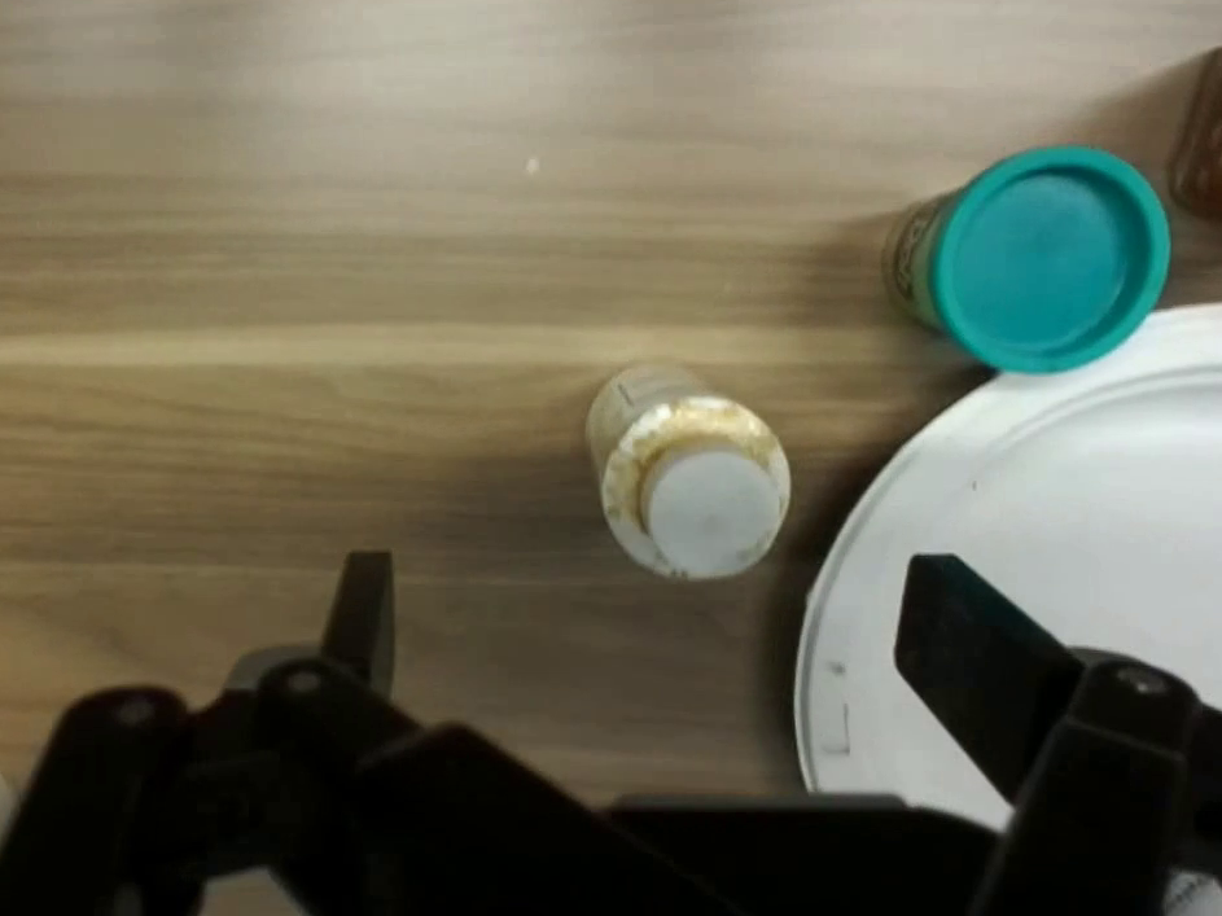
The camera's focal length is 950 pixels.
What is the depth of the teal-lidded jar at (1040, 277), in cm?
22.0
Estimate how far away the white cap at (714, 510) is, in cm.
18.7
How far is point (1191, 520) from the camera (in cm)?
27.7
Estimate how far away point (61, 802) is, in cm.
9.3
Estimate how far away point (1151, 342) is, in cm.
24.9
